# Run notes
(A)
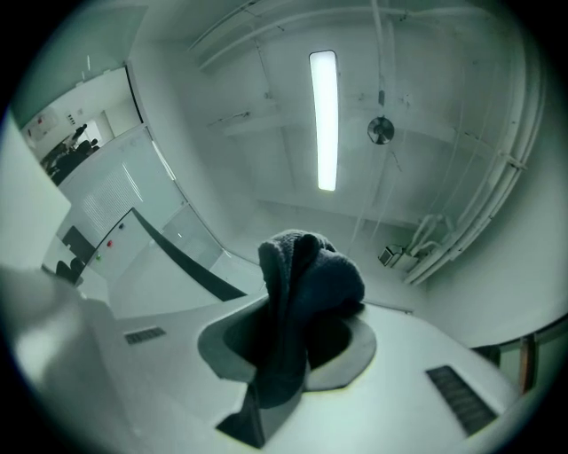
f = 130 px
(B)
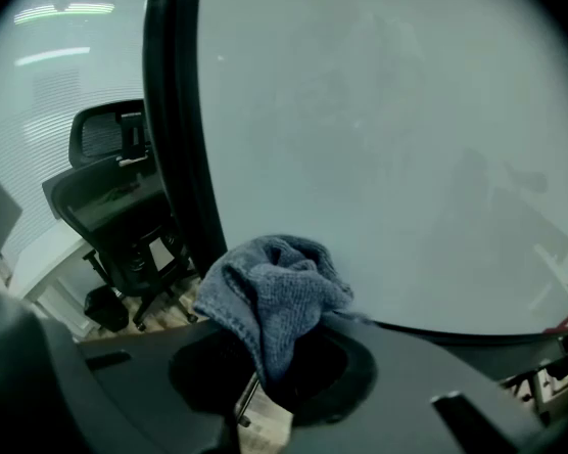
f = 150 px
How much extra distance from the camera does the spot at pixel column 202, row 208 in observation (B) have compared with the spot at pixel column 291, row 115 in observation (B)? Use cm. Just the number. 3
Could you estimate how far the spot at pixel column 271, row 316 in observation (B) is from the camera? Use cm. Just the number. 7
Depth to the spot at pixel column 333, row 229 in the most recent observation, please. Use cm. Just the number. 9
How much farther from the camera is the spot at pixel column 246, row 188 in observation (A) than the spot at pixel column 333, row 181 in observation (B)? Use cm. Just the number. 281
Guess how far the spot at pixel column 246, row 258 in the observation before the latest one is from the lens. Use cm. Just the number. 246
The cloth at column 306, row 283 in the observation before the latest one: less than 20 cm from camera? Yes.
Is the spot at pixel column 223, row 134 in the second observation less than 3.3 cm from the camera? No.
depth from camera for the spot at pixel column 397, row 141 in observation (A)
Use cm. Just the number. 121
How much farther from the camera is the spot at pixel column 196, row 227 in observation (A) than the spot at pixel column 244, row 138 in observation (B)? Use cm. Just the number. 197
